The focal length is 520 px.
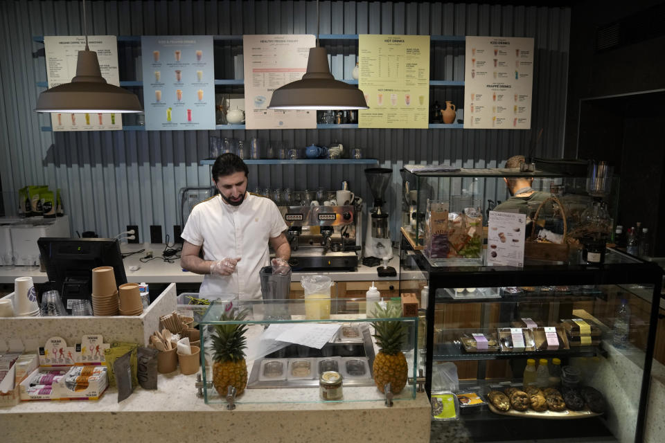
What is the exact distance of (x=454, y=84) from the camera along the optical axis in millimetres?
4203

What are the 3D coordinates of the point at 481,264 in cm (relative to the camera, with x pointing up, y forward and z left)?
(-17, 207, -60)

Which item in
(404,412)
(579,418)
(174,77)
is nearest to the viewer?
(404,412)

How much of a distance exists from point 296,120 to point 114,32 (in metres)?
1.70

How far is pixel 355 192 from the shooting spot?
179 inches

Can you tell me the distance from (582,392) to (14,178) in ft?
15.0

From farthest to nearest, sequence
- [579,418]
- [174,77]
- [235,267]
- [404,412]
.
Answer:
[174,77] → [235,267] → [579,418] → [404,412]

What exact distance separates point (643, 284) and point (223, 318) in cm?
166

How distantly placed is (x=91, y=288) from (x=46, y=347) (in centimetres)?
37

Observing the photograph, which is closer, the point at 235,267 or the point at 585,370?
the point at 585,370

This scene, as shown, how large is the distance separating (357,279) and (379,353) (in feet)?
6.65

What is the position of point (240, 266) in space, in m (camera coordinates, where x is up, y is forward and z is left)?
(-0.27, 3.13, 0.56)

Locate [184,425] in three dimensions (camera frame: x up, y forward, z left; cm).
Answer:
(-72, 183, 52)

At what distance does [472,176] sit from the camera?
2.07 m

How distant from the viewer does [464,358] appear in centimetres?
220

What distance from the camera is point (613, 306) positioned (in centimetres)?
221

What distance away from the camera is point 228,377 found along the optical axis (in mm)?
1826

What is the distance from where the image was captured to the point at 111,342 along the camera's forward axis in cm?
204

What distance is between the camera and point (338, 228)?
4.10m

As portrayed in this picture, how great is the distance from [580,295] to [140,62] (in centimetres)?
377

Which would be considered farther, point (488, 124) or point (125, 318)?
point (488, 124)

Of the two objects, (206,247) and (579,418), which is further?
(206,247)

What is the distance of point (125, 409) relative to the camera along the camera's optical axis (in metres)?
1.84
